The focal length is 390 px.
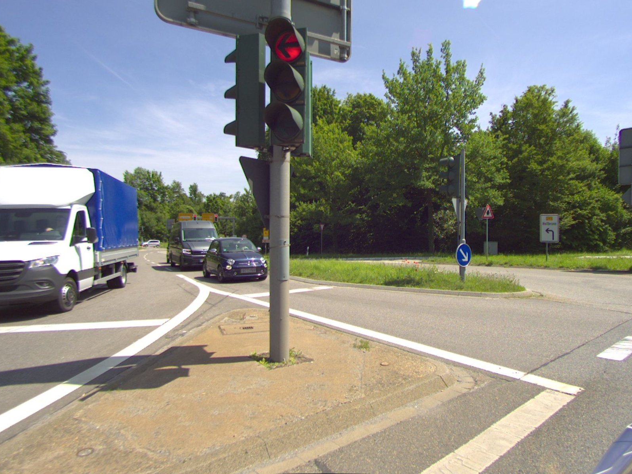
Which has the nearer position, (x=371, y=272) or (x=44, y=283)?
(x=44, y=283)

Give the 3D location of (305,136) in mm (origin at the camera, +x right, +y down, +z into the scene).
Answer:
(-97, -966, 3888)

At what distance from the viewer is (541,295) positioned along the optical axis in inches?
355

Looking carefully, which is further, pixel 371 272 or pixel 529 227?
pixel 529 227

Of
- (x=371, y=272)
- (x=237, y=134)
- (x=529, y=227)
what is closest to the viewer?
(x=237, y=134)

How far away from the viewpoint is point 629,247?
33539 millimetres

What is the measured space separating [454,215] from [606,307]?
1204 inches

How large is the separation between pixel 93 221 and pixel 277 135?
25.3ft

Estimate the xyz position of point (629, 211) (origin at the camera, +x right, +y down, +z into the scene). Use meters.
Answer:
(27.43, -2.15, 33.65)

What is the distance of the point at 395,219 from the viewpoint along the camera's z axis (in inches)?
1554

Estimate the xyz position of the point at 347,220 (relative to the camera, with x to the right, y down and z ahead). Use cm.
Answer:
(277, -139, 3485)

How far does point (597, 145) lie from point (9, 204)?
4513 cm

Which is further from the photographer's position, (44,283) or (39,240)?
(39,240)

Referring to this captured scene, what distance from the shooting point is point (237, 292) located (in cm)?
1032

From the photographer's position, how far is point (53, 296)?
7.57m

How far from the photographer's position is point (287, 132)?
12.8 feet

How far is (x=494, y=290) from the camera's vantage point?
365 inches

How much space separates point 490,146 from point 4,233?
27.1 m

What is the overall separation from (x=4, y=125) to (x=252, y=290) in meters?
39.1

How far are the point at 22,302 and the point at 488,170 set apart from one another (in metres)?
30.3

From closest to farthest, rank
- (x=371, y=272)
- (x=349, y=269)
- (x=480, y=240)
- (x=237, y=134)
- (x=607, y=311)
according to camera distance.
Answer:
1. (x=237, y=134)
2. (x=607, y=311)
3. (x=371, y=272)
4. (x=349, y=269)
5. (x=480, y=240)

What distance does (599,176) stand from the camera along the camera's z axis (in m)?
36.2

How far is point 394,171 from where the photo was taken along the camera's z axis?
30.6 m
